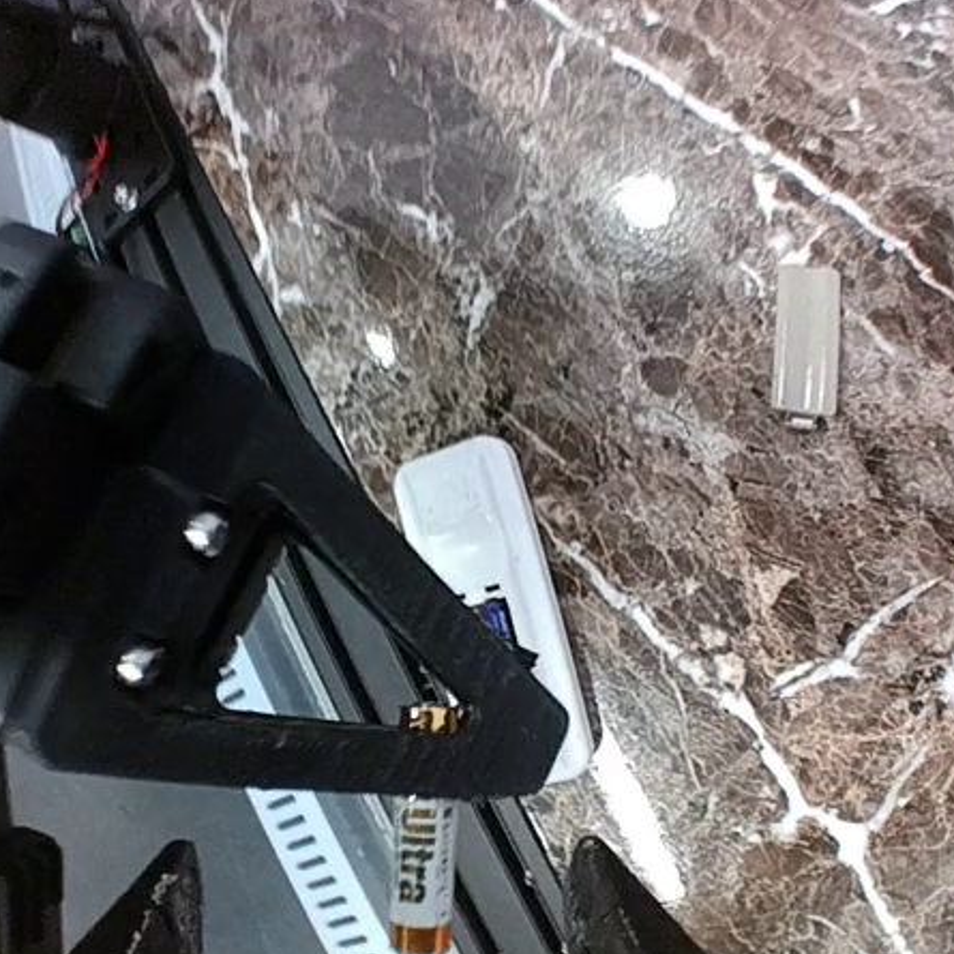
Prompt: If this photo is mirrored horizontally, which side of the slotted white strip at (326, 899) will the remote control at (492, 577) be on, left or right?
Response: left

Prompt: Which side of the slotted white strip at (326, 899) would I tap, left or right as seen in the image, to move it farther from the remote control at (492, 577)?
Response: right

